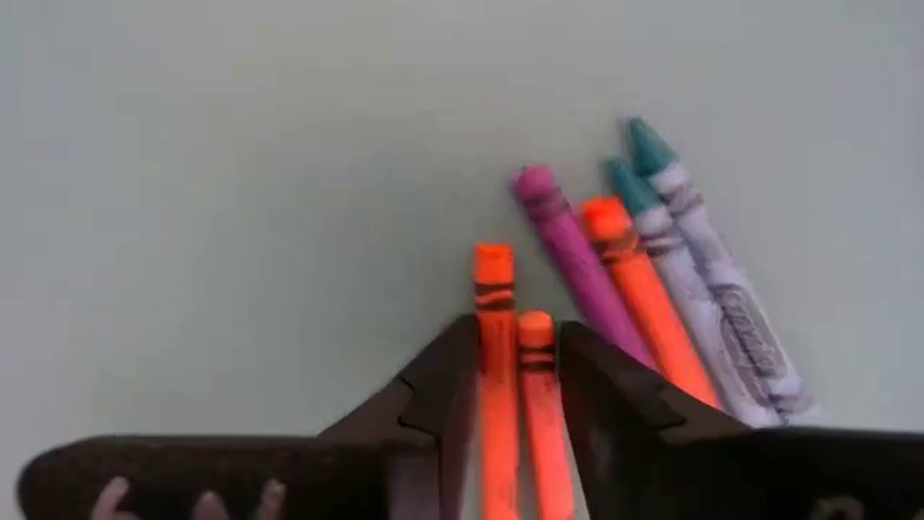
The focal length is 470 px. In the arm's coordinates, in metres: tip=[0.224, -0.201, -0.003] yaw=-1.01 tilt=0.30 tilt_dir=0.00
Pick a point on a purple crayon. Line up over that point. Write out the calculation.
Purple crayon: at (566, 246)
Going straight down, the gripper lands at: (515, 340)
Error right in the image ≈ 0.009 m
Error up in the image ≈ 0.022 m
Image right, in the arm's axes = (cos(yaw), sin(yaw)) = (cos(-1.01), sin(-1.01)) = (0.532, -0.847)
Image up, in the arm's axes = (-sin(yaw), cos(yaw)) = (0.847, 0.532)
Move = error right × image right + error up × image up = 0.009 × (0.532, -0.847) + 0.022 × (0.847, 0.532) = (0.023, 0.004) m
Goal = tip + move = (0.224, -0.201) + (0.023, 0.004) = (0.247, -0.197) m
Distance to move = √(0.023² + 0.004²) = 0.023 m
Lined up to begin with (within 0.02 m)? 0.023 ≥ 0.02, so no
